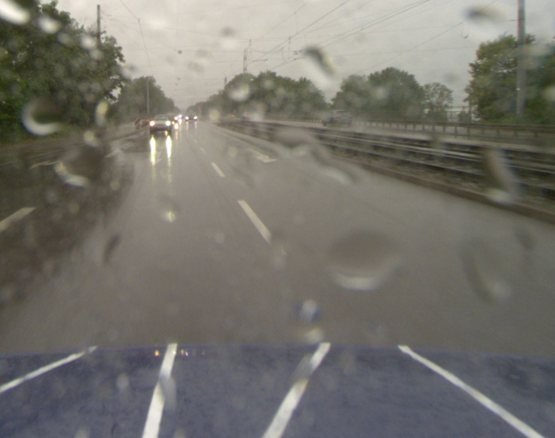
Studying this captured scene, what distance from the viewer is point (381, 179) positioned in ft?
35.9

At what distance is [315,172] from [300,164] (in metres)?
1.73

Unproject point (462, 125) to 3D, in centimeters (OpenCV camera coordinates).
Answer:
(1177, -649, 3302)

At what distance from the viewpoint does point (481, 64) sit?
4092 centimetres

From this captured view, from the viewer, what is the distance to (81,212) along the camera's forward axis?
7.44 metres

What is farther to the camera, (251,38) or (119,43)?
(119,43)

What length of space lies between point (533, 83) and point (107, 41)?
38973 millimetres

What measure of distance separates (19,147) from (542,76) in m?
32.9

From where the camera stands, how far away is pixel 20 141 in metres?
20.6

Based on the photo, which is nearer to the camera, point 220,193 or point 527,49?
point 220,193

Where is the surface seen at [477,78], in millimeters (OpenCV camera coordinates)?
(15883, -11884, 40411)

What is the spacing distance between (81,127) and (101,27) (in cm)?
1341

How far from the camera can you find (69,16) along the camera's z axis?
28030mm

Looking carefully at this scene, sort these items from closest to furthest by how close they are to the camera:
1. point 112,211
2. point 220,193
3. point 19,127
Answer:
point 112,211 → point 220,193 → point 19,127

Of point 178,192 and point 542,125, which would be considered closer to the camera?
point 178,192

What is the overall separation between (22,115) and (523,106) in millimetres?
32239

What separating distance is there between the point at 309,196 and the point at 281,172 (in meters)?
3.29

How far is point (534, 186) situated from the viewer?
33.6 feet

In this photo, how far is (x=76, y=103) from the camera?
30056 millimetres

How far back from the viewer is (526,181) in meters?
10.8

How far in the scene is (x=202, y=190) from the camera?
9346 millimetres

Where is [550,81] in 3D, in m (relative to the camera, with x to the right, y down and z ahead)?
(17.05, -9.24, 32.86)

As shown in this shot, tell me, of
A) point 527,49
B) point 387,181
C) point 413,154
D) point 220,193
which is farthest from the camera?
point 527,49
